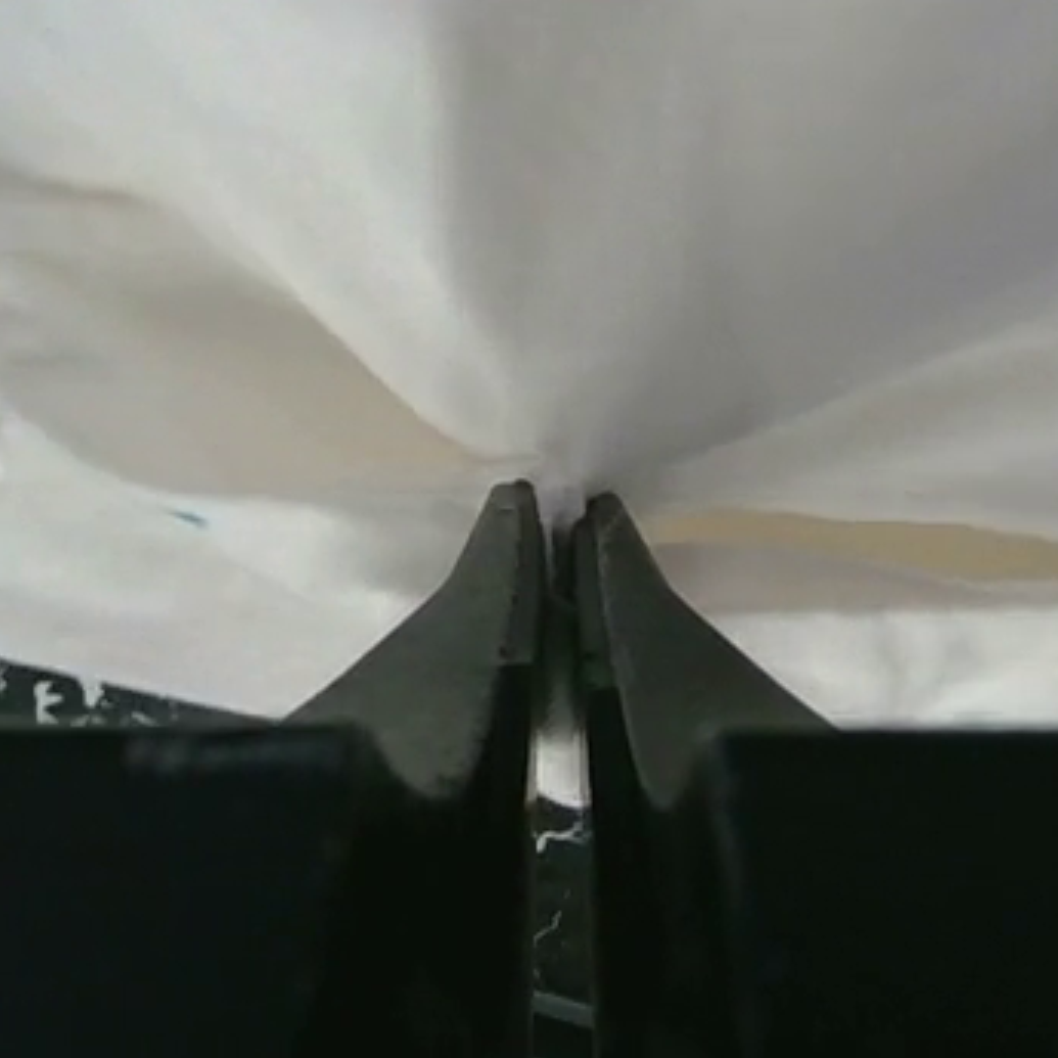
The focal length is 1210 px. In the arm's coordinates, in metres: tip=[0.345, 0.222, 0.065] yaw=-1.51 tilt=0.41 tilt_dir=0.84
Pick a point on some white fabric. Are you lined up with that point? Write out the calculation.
White fabric: pixel (961, 164)
Spot straight below the gripper: (650, 321)
Gap right in the picture ≈ 0.042 m
Gap up in the picture ≈ 0.032 m
Picture right, in the arm's axes = (cos(yaw), sin(yaw)) = (cos(-1.51), sin(-1.51)) = (0.061, -0.998)
Picture up, in the arm's axes = (-sin(yaw), cos(yaw)) = (0.998, 0.061)
Move = gap right · picture right + gap up · picture up = 0.042 · (0.061, -0.998) + 0.032 · (0.998, 0.061) = (0.034, -0.040) m
Goal = tip + move = (0.345, 0.222) + (0.034, -0.040) = (0.379, 0.182) m
Length of the move = √(0.034² + (-0.040)²) = 0.052 m
Lined up (within 0.02 m)? 0.052 ≥ 0.02, so no
